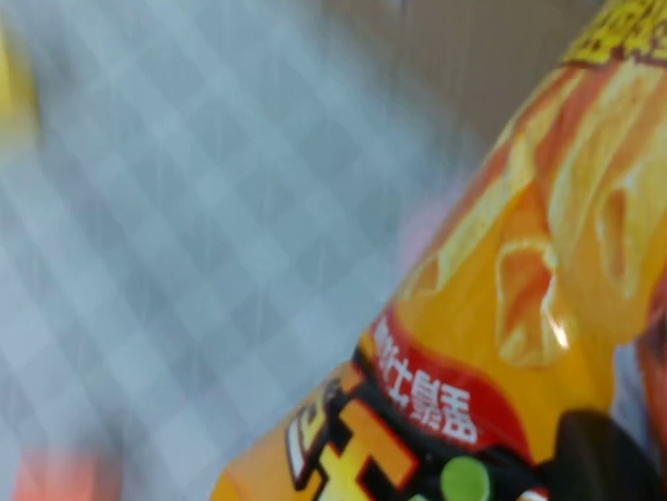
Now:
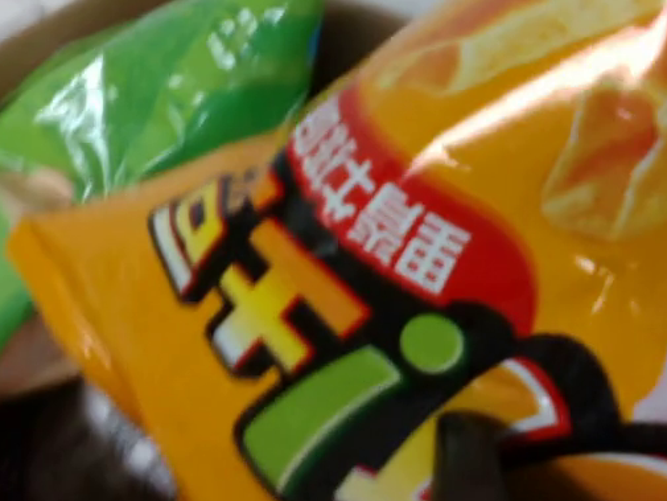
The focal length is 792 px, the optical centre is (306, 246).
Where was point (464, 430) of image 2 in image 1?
on the gripper
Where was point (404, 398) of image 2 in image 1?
moved
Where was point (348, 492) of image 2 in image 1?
out of view
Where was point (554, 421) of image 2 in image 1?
out of view
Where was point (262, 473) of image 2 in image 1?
out of view
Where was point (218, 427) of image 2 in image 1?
out of view
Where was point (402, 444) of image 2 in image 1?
out of view
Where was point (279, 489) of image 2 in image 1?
out of view
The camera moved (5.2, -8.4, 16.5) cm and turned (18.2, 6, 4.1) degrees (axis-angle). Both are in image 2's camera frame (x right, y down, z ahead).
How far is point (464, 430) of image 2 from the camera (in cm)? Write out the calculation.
In image 1: it moves with the camera, so can't triangulate
Depth by eye ≈ 10.5 cm
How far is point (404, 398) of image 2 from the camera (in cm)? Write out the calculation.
In image 1: it moved, so can't triangulate
Depth by eye ≈ 11.8 cm
